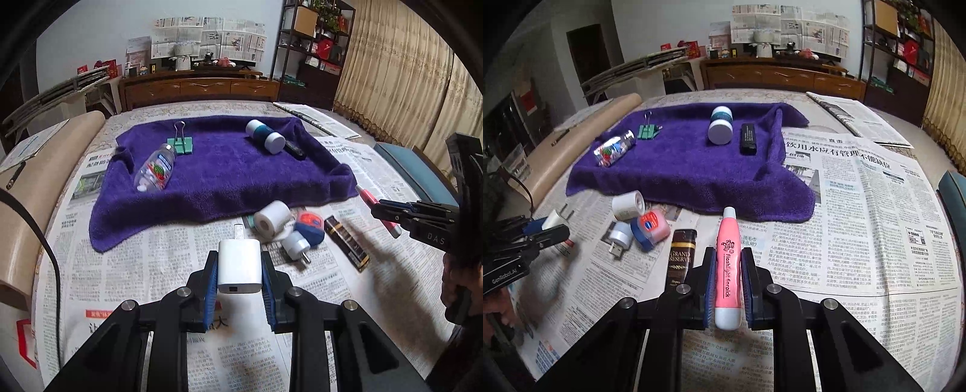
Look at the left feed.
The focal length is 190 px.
1. What's the camera's distance to the white USB lamp near (296,245)?
17.2 centimeters
2. camera to the green binder clip near (180,144) distance pls
27.6 centimeters
3. Estimate, in the real 3D scene, the distance from the white plug adapter near (239,265) to the white USB lamp near (296,245).
9.1 centimeters
4. Answer this for the image: the spot at pixel (224,334) closer to the camera than the small bottle near (155,172)?
yep
5. Is it the case that the white tape roll near (271,218) lies farther from the camera than the white plug adapter near (239,265)?
yep
